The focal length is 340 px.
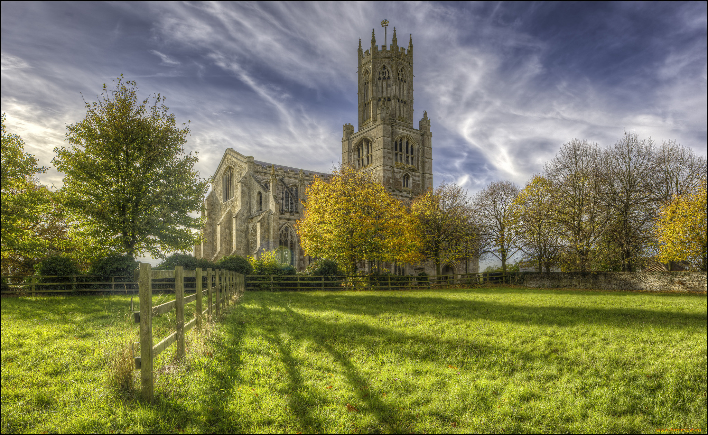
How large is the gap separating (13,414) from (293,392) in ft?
9.17

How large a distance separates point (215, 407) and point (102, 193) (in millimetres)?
17913

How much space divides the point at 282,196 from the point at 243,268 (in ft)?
58.6

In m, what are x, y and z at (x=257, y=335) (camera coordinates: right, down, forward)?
(-1.95, 2.39, 6.79)

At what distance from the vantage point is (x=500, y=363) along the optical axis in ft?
17.4

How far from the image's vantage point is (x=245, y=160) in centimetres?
3791

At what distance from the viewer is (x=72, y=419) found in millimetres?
3273

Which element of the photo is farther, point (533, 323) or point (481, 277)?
point (481, 277)

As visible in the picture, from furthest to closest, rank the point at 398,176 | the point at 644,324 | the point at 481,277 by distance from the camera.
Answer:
1. the point at 398,176
2. the point at 481,277
3. the point at 644,324

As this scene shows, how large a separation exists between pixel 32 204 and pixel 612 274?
108ft

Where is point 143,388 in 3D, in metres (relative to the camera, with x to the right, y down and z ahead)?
(-2.30, 1.86, 3.66)

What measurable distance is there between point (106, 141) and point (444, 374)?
20.3 meters

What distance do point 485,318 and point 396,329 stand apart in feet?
10.4

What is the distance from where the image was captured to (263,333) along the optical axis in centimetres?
709

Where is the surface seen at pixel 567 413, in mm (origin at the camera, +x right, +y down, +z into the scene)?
(2339, 2142, 3680)

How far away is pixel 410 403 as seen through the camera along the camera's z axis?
386 cm

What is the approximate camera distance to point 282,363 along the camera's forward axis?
5121 millimetres

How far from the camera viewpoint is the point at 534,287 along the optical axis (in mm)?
27719

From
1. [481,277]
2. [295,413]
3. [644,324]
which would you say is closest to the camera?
[295,413]

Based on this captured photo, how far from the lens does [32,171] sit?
1638cm

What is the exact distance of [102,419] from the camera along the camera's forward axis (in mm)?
3244

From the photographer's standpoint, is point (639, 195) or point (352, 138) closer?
point (639, 195)

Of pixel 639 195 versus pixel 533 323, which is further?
pixel 639 195
